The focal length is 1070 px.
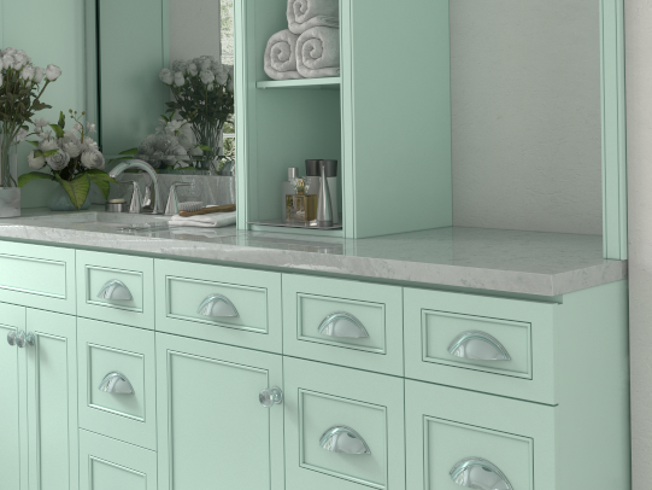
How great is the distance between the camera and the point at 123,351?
3284 mm

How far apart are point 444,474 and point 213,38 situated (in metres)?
2.10

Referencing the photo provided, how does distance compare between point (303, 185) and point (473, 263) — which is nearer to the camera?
point (473, 263)

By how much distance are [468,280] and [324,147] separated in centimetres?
125

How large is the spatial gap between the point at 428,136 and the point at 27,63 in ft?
5.70

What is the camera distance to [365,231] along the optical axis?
2994 mm

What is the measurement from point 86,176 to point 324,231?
1.42m

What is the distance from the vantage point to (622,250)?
240 cm

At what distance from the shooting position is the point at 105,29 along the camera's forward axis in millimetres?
4449

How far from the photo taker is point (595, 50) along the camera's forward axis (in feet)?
9.43

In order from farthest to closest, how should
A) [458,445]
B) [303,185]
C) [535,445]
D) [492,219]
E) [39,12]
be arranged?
[303,185]
[39,12]
[492,219]
[458,445]
[535,445]

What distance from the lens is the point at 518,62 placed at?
10.0 feet

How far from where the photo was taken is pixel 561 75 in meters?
2.96

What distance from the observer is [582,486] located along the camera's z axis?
234cm

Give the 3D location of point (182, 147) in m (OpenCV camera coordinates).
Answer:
(-0.56, -0.38, 4.16)

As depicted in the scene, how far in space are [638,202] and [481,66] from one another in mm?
913

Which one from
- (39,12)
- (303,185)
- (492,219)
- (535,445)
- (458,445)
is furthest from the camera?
(303,185)

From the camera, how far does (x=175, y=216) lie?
352 cm

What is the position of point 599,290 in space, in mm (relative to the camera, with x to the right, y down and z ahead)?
(602, 99, 2352)

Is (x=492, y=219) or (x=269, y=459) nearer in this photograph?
(x=269, y=459)

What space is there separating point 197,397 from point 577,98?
4.44 ft

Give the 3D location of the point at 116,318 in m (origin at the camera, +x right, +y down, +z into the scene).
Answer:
(-0.63, 0.22, 3.30)
